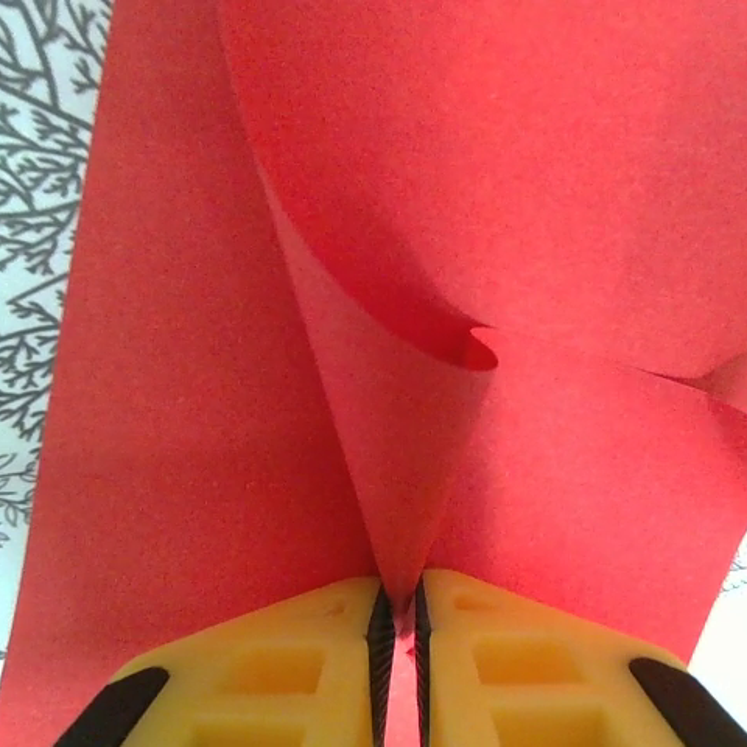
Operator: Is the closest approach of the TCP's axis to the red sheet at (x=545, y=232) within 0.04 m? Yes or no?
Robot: no
